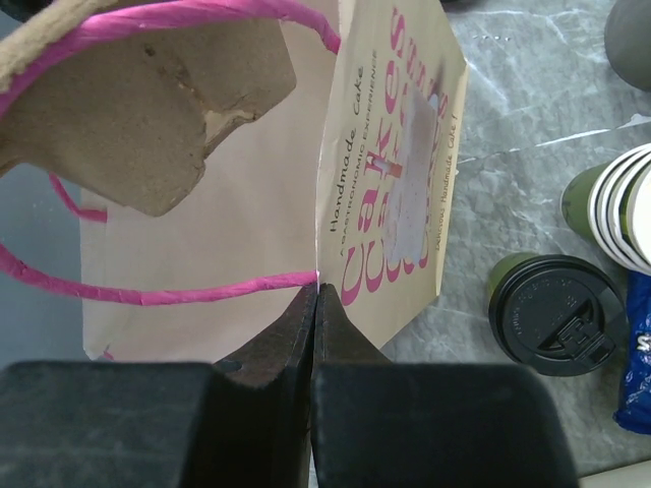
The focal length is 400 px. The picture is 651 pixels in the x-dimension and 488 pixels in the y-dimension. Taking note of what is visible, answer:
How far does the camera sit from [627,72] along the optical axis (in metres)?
0.342

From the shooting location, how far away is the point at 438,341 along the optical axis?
16.46 inches

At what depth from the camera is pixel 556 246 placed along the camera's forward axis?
1.253ft

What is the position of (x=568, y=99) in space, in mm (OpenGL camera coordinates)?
(215, 131, -363)

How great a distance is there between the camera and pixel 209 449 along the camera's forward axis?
3.5cm

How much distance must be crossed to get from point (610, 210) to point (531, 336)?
0.326 feet

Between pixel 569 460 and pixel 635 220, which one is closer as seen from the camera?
pixel 569 460

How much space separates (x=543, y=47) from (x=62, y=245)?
579 millimetres

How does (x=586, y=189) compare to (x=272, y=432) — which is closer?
(x=272, y=432)

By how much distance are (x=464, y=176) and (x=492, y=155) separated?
3.3cm

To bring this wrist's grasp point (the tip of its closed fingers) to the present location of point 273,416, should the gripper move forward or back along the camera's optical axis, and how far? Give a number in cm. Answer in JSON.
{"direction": "back", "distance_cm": 9.7}

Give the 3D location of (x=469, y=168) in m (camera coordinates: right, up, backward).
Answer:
(0.133, 0.072, -0.389)

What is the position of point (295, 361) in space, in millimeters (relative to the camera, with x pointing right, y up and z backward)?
(-7, -23, -78)

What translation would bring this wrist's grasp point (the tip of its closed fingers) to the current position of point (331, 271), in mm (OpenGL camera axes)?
(5, 7, 2)

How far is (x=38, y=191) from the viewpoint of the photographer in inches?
19.54

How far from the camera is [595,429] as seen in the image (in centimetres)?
39.7

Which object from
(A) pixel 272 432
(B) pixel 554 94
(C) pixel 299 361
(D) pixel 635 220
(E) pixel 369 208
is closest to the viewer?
(A) pixel 272 432

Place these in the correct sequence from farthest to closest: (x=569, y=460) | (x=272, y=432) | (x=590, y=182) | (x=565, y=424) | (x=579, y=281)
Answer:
1. (x=565, y=424)
2. (x=590, y=182)
3. (x=579, y=281)
4. (x=272, y=432)
5. (x=569, y=460)

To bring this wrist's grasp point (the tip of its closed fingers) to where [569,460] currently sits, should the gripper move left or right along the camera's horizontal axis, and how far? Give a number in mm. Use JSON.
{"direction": "right", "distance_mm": 23}

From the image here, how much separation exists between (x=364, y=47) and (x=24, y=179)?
53.2cm

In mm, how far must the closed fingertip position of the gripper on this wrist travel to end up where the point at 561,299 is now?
210

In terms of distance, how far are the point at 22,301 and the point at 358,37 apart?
59.2 cm

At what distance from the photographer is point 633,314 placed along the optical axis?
0.338m

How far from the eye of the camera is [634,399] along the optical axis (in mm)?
317

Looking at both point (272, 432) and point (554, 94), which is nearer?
point (272, 432)

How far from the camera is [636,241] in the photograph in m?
0.227

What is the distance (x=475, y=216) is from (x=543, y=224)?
63 mm
